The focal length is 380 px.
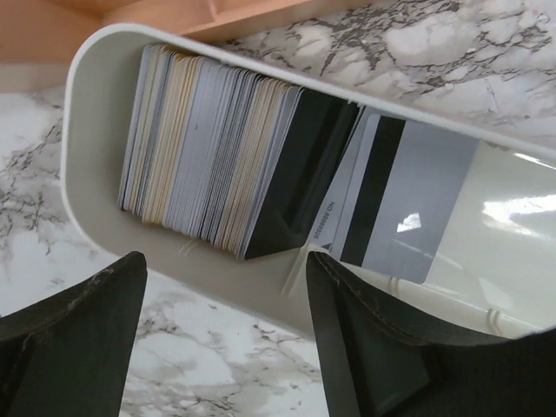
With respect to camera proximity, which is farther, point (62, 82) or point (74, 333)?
point (62, 82)

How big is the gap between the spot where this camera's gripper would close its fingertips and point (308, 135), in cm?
6.9

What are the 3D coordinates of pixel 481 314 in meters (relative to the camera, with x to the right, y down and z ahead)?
(0.112, 0.059, 0.215)

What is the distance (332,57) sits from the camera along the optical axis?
19.9cm

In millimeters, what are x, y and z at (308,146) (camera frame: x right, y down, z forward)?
(14, -29, 179)

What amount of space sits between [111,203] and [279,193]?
0.289ft

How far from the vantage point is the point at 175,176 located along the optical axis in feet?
0.597

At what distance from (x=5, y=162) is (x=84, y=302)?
0.251m

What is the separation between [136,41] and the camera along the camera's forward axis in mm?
155

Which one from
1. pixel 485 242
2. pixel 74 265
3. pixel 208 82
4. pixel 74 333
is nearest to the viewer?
pixel 74 333

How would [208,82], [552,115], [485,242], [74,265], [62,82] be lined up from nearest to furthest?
[208,82]
[552,115]
[485,242]
[62,82]
[74,265]

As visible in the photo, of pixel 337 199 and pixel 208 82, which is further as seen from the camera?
pixel 337 199

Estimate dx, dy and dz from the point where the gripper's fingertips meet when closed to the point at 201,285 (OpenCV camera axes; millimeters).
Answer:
(-15, 14, 19)

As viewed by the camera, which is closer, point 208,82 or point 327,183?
point 208,82

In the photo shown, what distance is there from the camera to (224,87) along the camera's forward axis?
0.164 m

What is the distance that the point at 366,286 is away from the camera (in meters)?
0.108

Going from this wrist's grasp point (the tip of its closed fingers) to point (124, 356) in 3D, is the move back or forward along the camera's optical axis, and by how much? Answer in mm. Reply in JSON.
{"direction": "back", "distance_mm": 32}

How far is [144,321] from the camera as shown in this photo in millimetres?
284

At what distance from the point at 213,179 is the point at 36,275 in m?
0.221

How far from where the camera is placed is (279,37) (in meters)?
0.202

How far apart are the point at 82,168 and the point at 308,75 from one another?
12.6 cm

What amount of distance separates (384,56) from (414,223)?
8.8cm

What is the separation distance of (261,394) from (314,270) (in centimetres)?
18.6

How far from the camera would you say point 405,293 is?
220 mm

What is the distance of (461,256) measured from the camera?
0.692ft

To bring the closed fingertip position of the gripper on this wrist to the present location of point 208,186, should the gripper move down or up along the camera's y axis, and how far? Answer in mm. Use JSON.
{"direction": "up", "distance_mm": 31}

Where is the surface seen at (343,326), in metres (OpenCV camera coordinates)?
(0.017, 0.031, 0.100)
